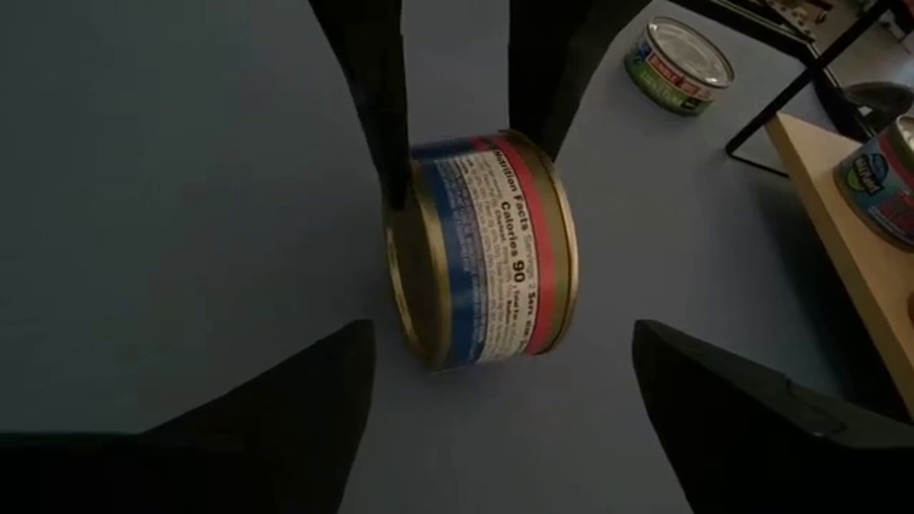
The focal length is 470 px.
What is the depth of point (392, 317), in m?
0.198
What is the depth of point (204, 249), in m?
0.185
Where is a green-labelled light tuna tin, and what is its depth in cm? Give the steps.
Pixel: (680, 70)
Endpoints: (639, 39), (716, 96)
Span in the image = sqrt((716 - 639)^2 + (96 - 39)^2) = 96 px
Physical span: about 7.6 cm
Depth = focal length * physical span / span in the image = 470 * 7.6 / 96 = 37.2 cm
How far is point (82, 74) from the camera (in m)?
0.206
